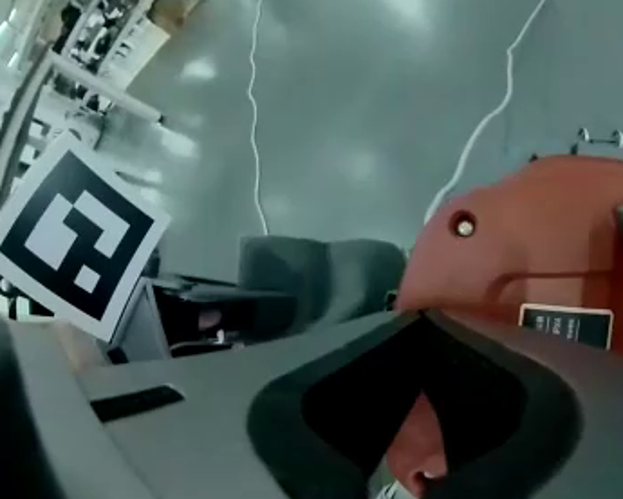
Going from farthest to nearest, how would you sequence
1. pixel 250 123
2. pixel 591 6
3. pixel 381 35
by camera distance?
pixel 250 123, pixel 381 35, pixel 591 6

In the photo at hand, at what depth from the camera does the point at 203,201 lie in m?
1.04

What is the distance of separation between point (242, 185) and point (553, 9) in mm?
1056

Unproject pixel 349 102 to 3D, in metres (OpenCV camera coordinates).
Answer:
(0.083, -0.398, 0.684)

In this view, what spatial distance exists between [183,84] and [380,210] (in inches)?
57.00

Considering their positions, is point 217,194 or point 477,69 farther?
point 217,194

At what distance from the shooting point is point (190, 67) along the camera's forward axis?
55.58 inches

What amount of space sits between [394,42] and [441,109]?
0.29 m

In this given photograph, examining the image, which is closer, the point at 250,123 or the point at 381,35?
the point at 381,35

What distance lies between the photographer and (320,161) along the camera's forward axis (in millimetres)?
721

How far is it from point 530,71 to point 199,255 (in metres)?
1.14

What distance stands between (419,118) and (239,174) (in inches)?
24.29

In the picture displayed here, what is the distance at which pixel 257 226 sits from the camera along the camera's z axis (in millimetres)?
842

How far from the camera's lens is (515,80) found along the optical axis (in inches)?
15.97

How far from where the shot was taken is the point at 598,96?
0.29 metres

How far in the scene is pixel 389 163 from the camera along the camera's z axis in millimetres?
594

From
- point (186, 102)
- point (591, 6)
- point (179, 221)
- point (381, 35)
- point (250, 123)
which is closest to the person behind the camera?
point (591, 6)

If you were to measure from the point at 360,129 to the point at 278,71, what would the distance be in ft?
1.58

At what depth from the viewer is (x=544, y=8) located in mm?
338

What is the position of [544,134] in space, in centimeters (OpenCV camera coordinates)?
(45.0, -21.3, 37.4)

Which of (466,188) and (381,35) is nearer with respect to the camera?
(466,188)

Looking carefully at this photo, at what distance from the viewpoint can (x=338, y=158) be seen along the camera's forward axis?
2.247 feet

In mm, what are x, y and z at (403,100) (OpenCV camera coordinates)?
(208, -364, 581)
